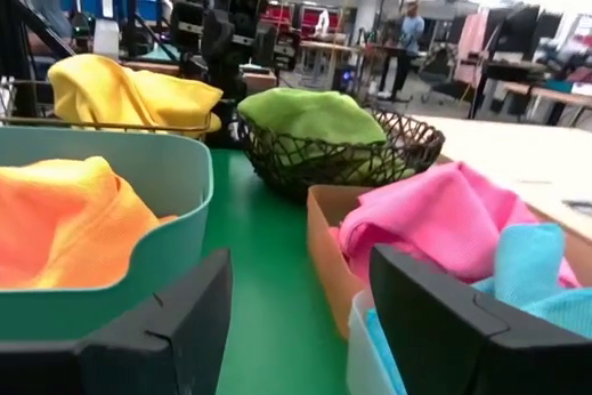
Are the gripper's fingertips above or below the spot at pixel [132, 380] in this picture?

The gripper's fingertips appear above the spot at pixel [132, 380] in the picture.

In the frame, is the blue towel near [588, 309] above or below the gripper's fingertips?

In the frame, the blue towel near [588, 309] is below the gripper's fingertips.

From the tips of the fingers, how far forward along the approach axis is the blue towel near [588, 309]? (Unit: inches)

Something like 2.1 in.

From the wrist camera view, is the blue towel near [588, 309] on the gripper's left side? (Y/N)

N

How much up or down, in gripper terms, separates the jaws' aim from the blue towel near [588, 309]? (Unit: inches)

Offset is 2.2 in down.

